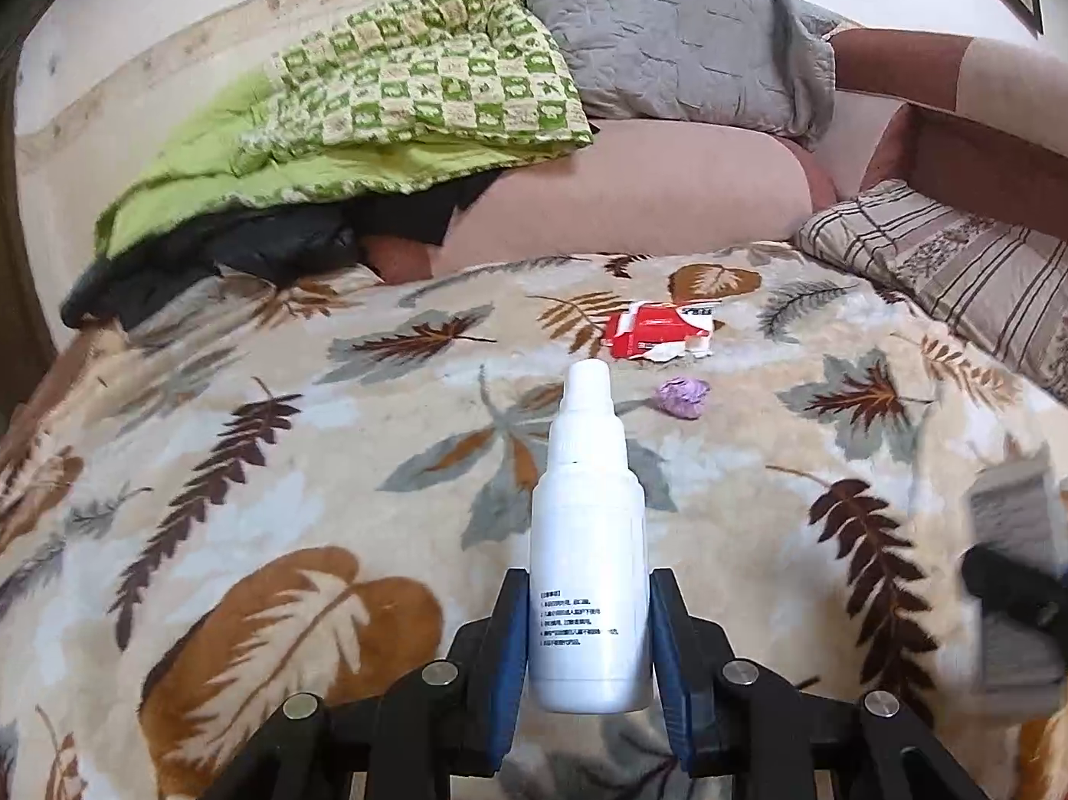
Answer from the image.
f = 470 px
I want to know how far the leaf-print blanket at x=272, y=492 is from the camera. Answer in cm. I'd estimate 22.2 cm.
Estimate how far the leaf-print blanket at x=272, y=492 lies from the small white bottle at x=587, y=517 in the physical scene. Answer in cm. roughly 21.4 cm
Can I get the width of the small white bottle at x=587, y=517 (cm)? roughly 2.7 cm
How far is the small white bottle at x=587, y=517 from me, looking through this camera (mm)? It's roughly 105 mm from the lens.
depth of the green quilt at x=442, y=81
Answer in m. Around 0.423 m.
